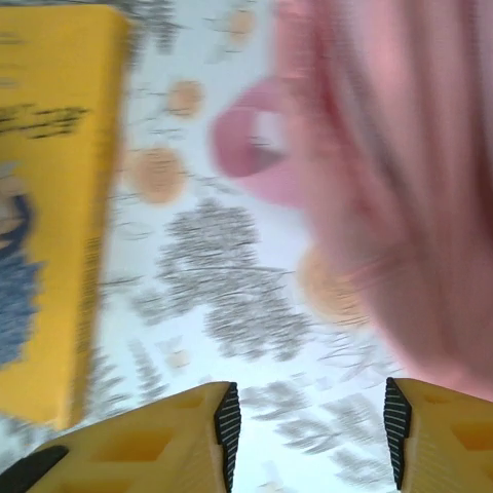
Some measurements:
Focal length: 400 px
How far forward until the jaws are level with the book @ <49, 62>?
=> 15.3 centimeters.
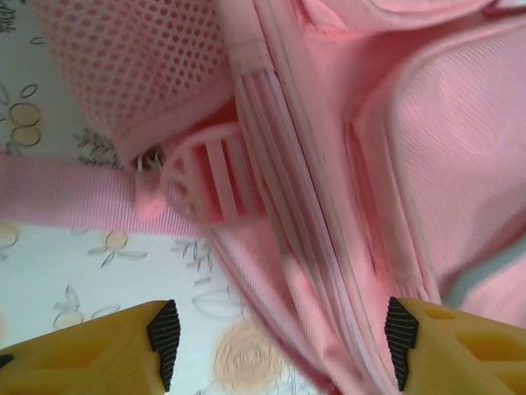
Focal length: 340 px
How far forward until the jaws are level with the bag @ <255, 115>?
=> 2.8 centimeters.
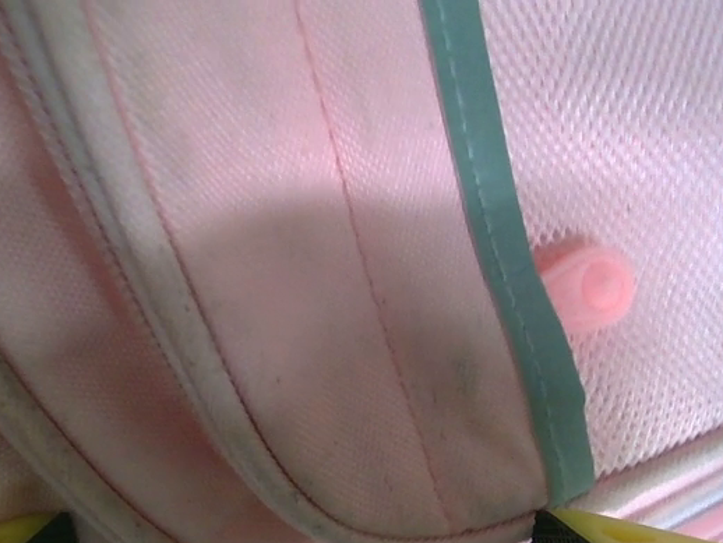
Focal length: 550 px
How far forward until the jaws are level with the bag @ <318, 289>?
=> 0.8 centimeters.
